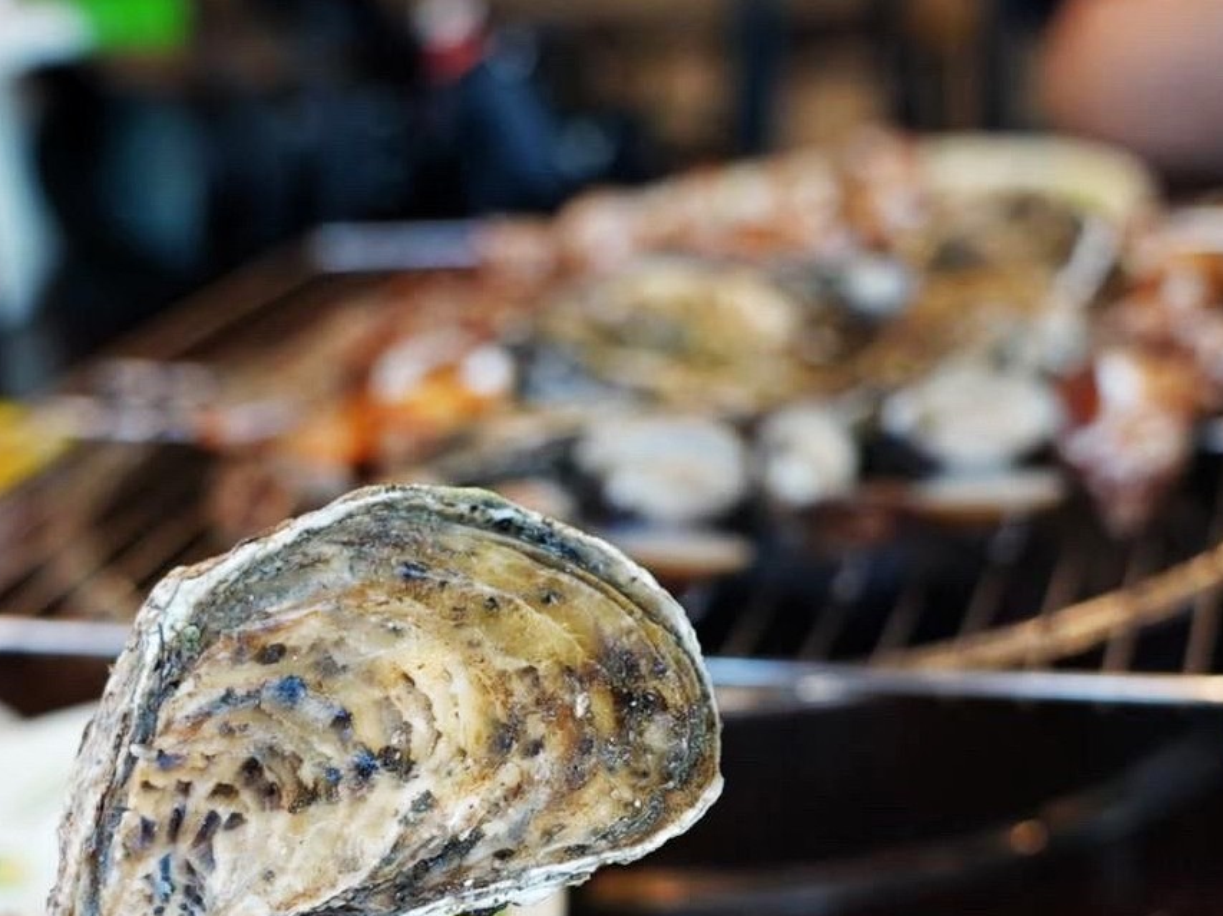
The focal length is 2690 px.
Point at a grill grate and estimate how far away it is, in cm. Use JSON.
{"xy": [752, 614], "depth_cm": 64.9}
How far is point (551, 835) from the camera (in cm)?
41.2
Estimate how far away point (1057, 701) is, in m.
0.58
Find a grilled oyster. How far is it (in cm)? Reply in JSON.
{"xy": [377, 741], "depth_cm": 42.0}
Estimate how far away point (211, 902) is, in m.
0.41
